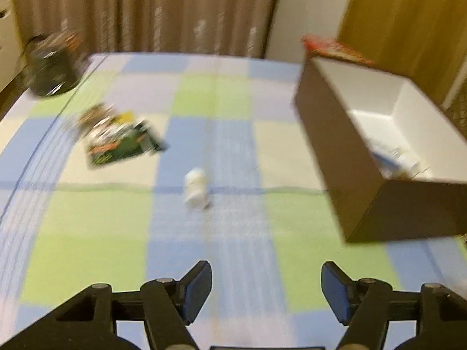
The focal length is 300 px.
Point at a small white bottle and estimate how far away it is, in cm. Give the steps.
Location: (196, 188)
Edge pixels: (183, 189), (208, 188)
Apparent size = sqrt((208 - 183)**2 + (189 - 188)**2) = 25 px
True size ~ 3.0 cm
Depth = focal length * true size / apparent size = 300 * 3.0 / 25 = 36.0 cm
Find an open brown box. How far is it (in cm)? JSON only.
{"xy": [357, 184], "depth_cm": 31.9}
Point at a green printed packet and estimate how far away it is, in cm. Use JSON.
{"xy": [123, 138], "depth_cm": 36.9}
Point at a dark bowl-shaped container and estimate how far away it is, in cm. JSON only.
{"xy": [53, 69], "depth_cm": 41.9}
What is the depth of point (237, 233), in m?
0.333
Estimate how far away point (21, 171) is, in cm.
31.8
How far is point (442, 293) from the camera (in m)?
0.082
